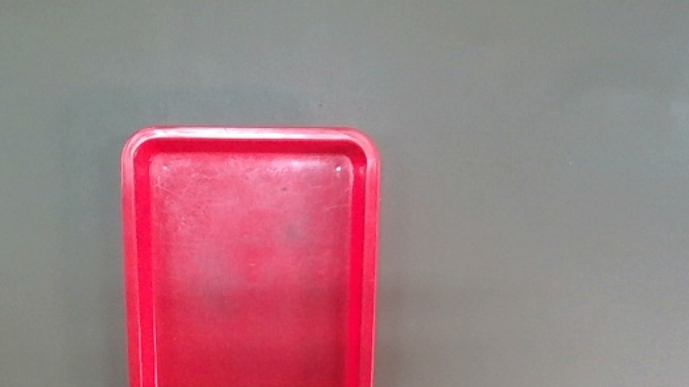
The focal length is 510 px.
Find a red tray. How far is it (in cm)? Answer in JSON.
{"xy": [251, 222], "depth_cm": 56.0}
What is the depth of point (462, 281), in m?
0.575
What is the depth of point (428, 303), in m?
0.578
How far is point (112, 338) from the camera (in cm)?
57.9
